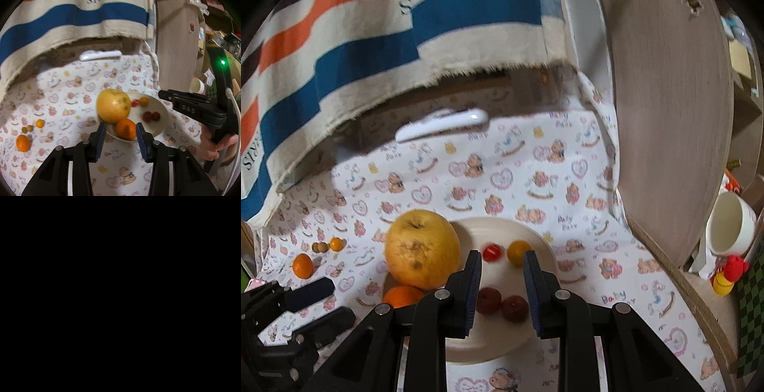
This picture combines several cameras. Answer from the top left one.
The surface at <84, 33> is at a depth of 23.4 centimetres.
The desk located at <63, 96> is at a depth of 25.6 centimetres.
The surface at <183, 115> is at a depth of 27.0 centimetres.
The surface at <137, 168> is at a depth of 14.0 centimetres.
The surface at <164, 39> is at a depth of 31.3 centimetres.
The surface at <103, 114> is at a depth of 20.0 centimetres.
